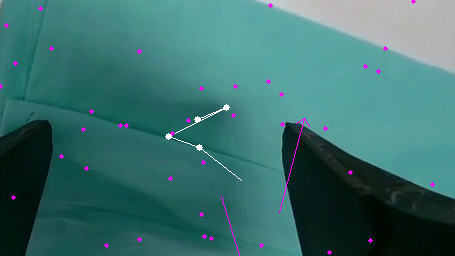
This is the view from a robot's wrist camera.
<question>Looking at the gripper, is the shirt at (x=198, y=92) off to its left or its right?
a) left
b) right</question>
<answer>b</answer>
